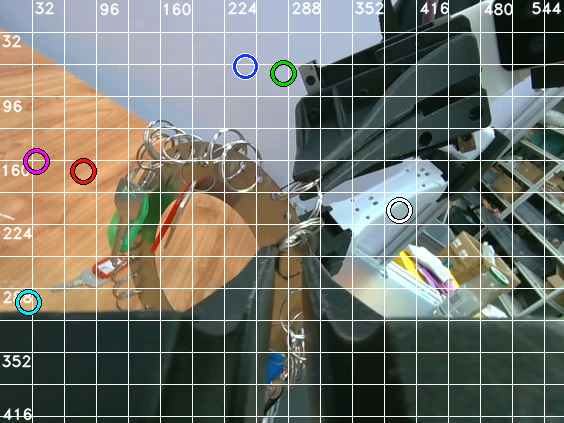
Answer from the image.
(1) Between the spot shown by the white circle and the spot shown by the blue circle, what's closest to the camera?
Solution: The spot shown by the white circle is closer to the camera.
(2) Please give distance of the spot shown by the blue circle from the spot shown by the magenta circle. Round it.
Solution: ~41 cm
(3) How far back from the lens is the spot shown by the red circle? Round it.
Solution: Depth: 48 cm.
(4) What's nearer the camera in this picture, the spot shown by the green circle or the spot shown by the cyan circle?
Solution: Should be the spot shown by the cyan circle.
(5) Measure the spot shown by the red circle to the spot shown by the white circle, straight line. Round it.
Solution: ~46 cm
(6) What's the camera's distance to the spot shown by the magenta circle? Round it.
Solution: Somewhere near 45 cm.
